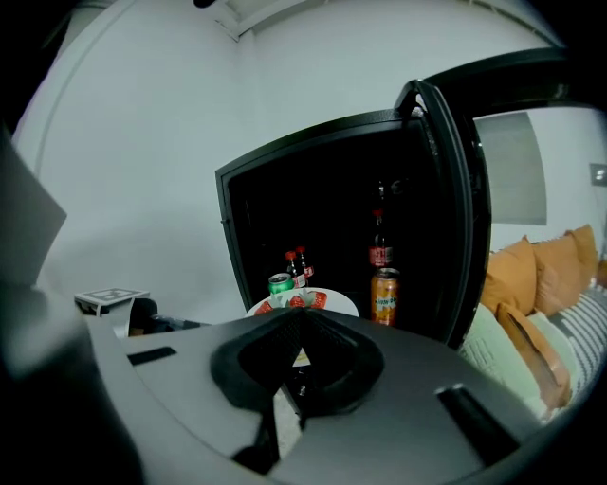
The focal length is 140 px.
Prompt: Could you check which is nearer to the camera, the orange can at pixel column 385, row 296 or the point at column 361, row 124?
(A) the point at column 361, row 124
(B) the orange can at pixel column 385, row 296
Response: A

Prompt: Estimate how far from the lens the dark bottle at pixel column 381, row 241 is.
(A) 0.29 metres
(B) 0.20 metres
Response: A

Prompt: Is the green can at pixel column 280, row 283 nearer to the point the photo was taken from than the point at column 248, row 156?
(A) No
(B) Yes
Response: A

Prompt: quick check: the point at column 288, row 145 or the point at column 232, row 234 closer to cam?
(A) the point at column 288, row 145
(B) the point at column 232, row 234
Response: A

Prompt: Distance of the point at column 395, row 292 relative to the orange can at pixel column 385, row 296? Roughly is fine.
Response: 0.02 metres

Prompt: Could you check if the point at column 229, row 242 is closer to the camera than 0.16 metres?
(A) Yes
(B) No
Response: B

